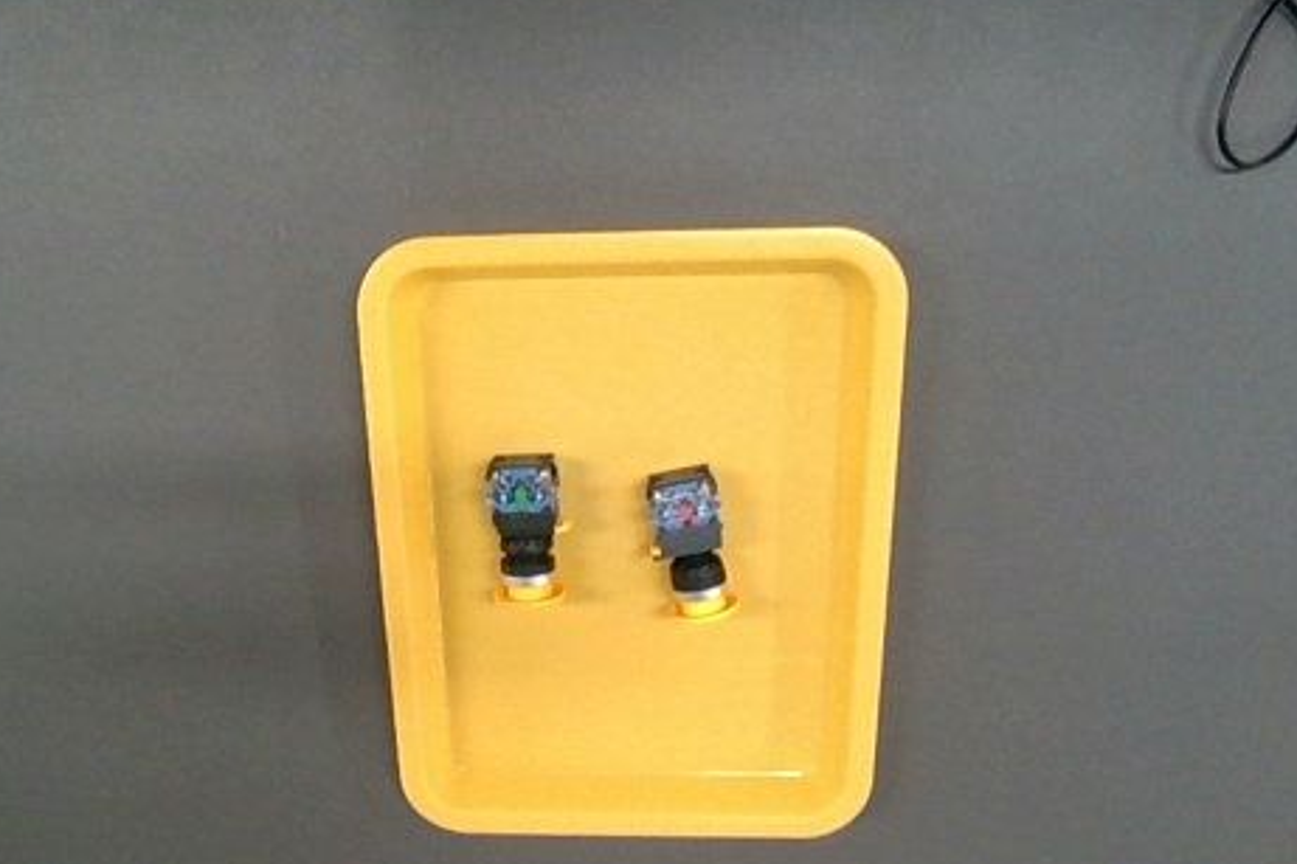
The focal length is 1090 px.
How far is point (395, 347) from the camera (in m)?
0.546
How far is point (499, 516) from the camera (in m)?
0.561
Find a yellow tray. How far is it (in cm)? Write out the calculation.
Location: (631, 356)
Endpoints: (633, 234), (633, 834)
Span in the image = 834 - 234 = 600 px
True span ≈ 33.1 cm
Distance from the camera = focal length * true span / span in the image = 1090 * 33.1 / 600 = 60.1 cm
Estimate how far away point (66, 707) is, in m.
0.661
